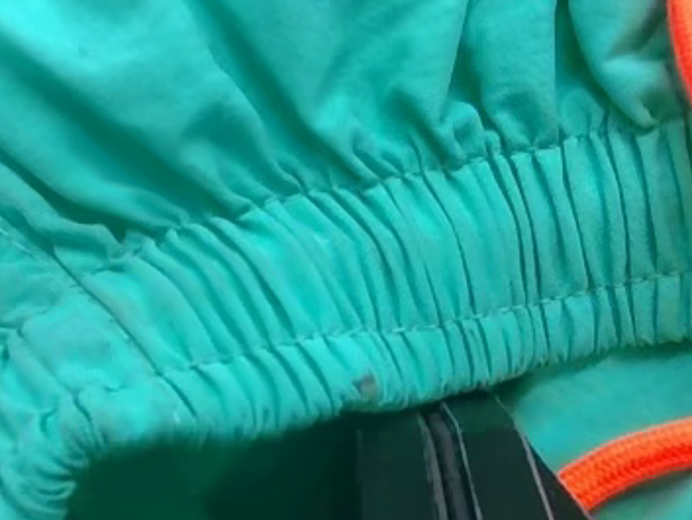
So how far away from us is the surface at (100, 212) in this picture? 8.2 cm
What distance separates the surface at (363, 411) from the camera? 7.4 cm
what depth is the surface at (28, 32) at 8.0 cm
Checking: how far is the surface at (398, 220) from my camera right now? 8.4 cm
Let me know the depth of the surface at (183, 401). 7.0 cm
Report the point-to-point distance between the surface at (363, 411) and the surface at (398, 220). 2.1 cm
